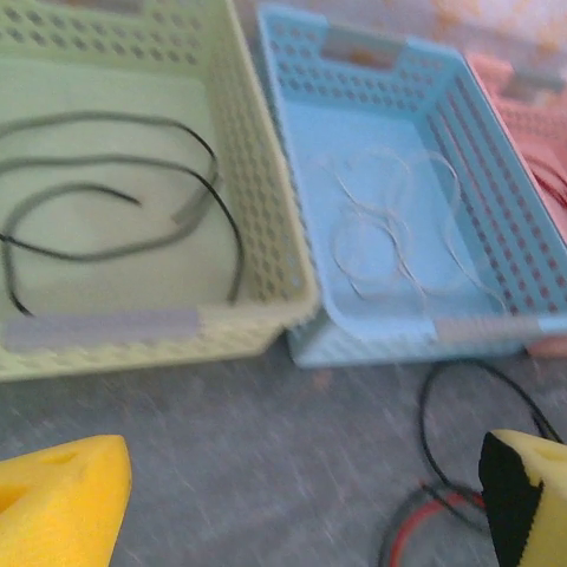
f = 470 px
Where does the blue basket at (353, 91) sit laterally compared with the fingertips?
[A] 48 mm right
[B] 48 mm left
[A] 48 mm right
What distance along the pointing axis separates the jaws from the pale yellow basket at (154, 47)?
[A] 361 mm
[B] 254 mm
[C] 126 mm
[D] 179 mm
[A] 361 mm
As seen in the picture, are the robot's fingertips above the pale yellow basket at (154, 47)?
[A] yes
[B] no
[B] no
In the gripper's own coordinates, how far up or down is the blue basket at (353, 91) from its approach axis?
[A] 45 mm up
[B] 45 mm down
[A] 45 mm up
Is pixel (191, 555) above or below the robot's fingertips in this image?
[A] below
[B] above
[A] below
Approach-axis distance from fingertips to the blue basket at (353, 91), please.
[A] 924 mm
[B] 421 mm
[B] 421 mm
